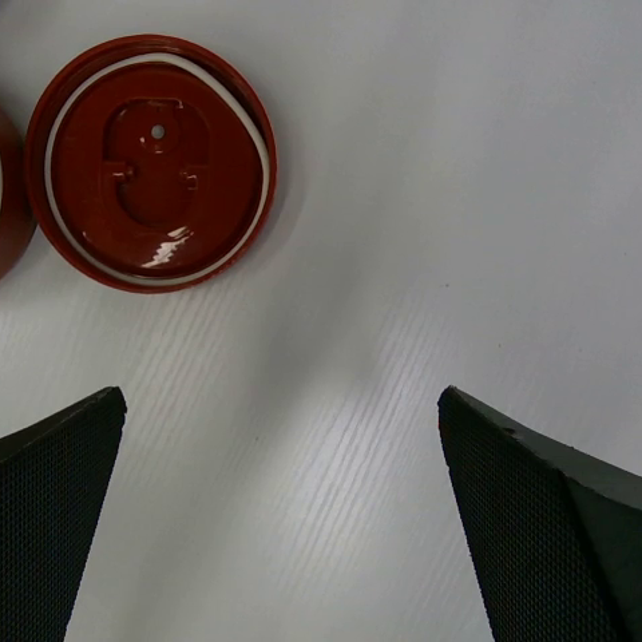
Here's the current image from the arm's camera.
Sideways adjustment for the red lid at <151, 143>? 6.1 cm to the left.
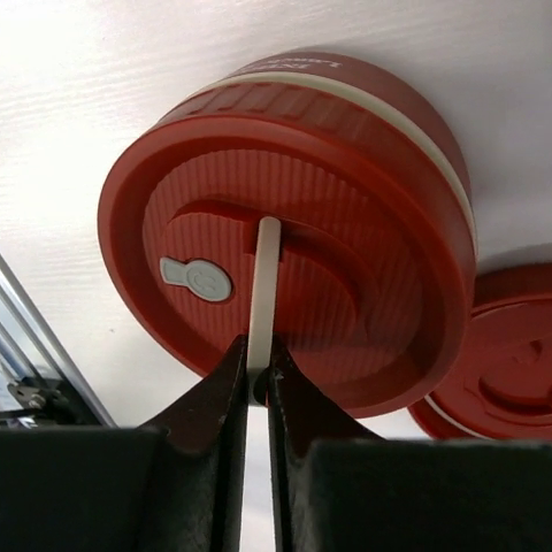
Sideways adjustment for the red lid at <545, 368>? 12.2 cm to the right.
